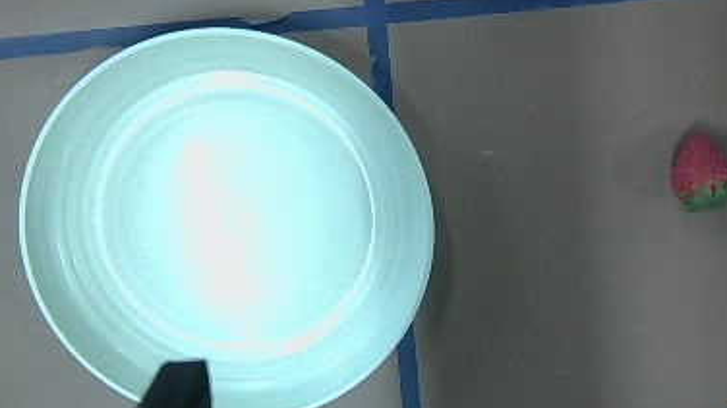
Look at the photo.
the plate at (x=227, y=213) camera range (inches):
17.9
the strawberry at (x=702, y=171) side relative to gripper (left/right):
right
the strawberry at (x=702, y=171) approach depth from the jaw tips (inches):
11.2
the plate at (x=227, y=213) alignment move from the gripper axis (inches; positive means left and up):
(+4.4, -1.9)
